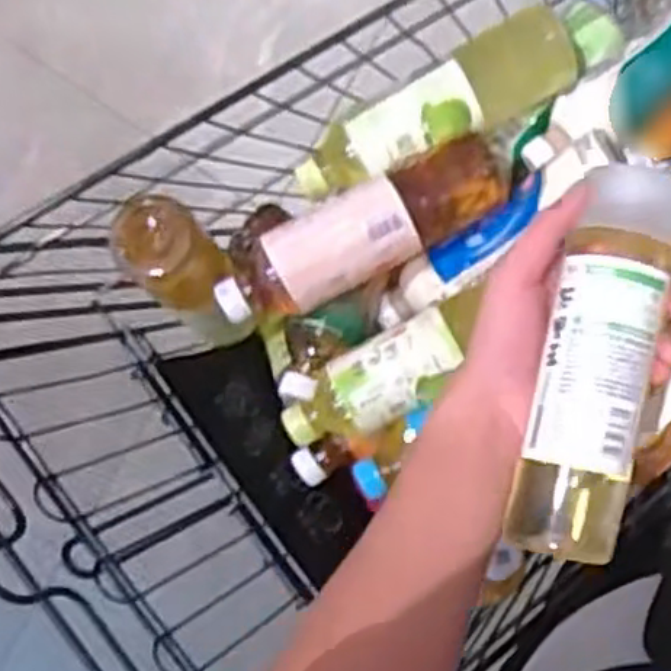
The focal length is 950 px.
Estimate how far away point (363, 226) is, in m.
0.663
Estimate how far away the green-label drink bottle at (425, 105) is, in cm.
71.2
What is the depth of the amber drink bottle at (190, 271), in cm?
72.5
